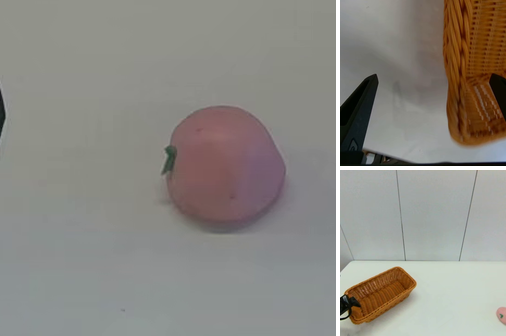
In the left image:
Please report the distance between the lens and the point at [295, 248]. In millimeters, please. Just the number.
355
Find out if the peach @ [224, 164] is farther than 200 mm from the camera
Yep
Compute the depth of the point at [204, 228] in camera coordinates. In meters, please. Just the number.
0.369
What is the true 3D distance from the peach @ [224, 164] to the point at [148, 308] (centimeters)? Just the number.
7.6
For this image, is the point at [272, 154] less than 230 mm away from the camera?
Nope
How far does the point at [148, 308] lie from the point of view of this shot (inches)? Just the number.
13.2
